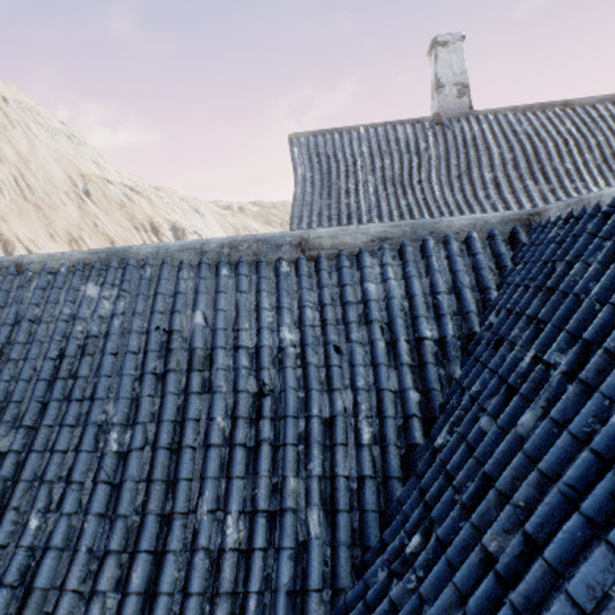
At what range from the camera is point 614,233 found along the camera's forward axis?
300 cm

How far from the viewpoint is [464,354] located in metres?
3.91

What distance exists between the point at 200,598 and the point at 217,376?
1.44 meters

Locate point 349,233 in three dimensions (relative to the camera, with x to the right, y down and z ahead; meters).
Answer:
(0.38, -0.70, 4.62)

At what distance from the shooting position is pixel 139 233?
6852cm

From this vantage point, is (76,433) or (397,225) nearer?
(76,433)

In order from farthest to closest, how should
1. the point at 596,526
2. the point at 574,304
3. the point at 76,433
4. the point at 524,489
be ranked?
the point at 76,433, the point at 574,304, the point at 524,489, the point at 596,526

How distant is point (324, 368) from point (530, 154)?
1136 centimetres

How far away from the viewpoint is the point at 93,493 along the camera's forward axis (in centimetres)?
365

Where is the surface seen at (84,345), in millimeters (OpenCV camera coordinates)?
(-1976, 322, 4321)

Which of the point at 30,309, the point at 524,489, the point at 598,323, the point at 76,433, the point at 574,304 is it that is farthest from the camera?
the point at 30,309

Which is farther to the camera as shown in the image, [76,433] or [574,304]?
[76,433]

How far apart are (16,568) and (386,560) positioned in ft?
7.93

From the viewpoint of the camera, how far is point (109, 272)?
4.68 meters

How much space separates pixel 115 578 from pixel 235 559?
790 millimetres

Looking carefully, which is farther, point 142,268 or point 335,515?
point 142,268

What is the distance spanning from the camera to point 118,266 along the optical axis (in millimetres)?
4774

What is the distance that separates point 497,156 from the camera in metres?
13.1

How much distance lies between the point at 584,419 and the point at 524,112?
13.9m

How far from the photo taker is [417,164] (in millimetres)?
13305

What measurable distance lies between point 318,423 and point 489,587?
1772 millimetres

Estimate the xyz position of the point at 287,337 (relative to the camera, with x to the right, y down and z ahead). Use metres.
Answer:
(-0.18, 0.22, 4.14)

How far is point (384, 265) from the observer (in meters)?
4.45
